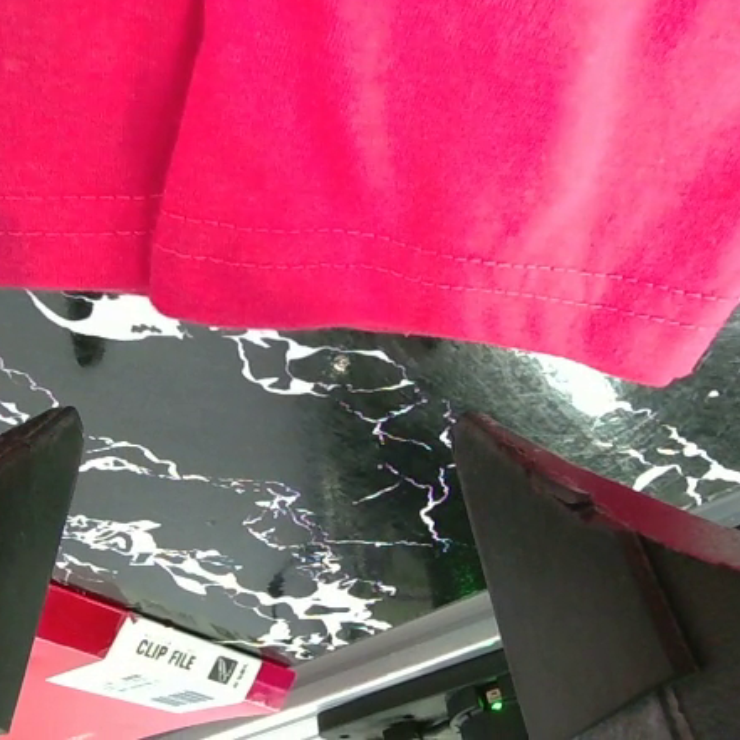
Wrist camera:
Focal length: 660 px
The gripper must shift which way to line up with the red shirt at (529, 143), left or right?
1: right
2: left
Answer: 1: right
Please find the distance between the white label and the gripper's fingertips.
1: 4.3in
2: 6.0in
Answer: 2: 6.0in
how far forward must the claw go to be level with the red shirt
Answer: 0.6in.
